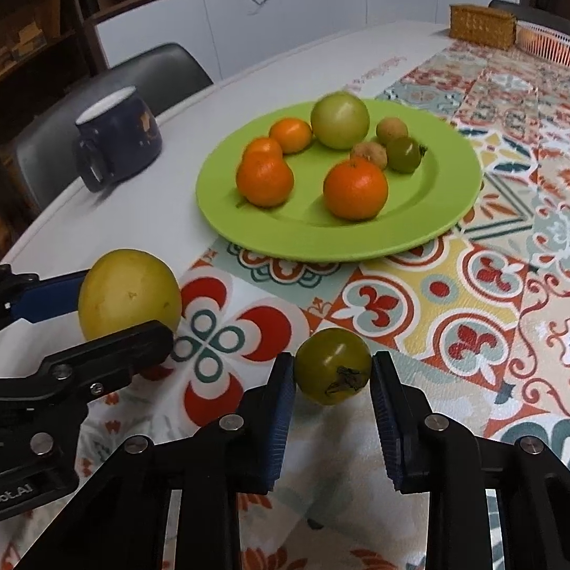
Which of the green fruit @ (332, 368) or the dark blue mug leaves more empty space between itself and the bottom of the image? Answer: the dark blue mug
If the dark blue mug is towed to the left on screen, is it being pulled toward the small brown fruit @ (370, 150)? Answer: no
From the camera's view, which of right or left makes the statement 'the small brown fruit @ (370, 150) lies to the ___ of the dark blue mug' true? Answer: right
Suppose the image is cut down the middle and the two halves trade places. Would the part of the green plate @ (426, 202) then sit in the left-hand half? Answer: yes
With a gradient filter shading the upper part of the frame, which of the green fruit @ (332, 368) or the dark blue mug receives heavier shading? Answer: the dark blue mug
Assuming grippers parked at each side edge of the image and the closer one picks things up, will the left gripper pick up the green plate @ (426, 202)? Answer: no
